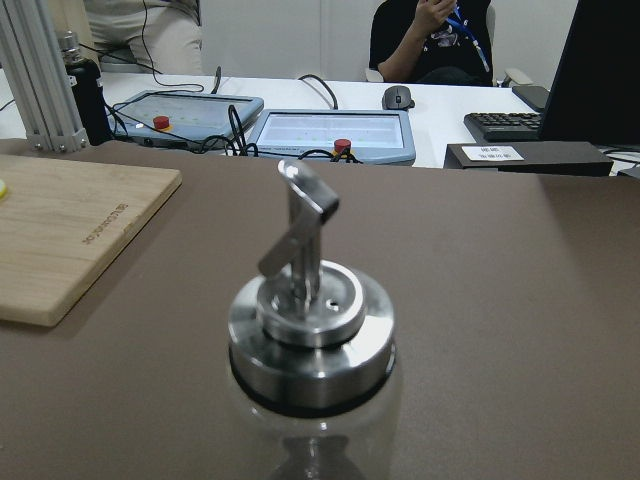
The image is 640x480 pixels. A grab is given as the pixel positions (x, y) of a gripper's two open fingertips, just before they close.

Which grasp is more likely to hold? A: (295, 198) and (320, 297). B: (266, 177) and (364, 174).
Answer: A

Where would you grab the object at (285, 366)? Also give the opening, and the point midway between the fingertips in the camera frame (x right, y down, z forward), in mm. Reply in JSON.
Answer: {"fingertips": [[250, 243], [351, 232]], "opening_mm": 43, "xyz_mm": [-8, 0, 192]}

